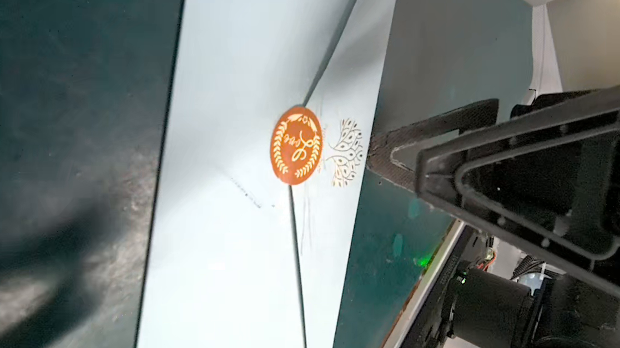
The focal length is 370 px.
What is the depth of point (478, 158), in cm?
13.7
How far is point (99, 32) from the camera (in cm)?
9.4
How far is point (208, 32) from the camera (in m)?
0.117
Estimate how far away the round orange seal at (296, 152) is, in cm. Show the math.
Actual size ≈ 3.1 cm
Edges: (296, 106), (296, 184)
Size in the image = 184 - 106 = 78 px
Depth = focal length * actual size / size in the image = 370 * 3.1 / 78 = 14.7 cm
